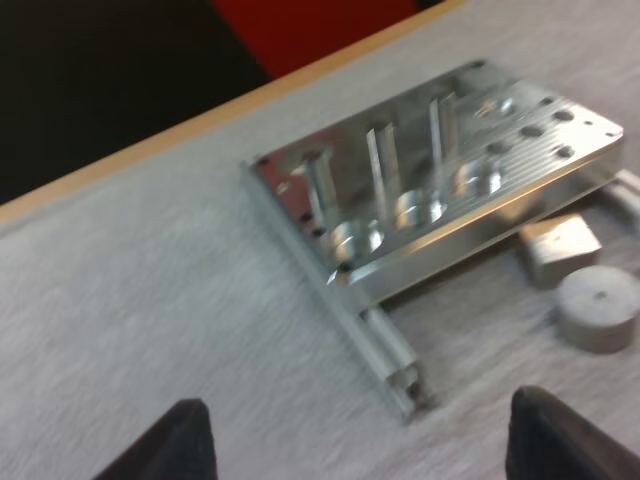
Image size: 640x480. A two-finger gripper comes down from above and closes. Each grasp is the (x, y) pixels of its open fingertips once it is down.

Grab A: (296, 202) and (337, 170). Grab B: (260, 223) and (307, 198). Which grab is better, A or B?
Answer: A

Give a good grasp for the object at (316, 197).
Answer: [[299, 200], [342, 175]]

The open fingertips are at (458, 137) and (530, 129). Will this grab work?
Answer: No

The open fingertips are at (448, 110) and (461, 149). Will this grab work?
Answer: Yes

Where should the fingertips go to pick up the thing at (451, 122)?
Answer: [[417, 134], [471, 128]]

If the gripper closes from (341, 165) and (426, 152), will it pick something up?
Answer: Yes

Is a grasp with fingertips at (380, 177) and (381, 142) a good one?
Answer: Yes

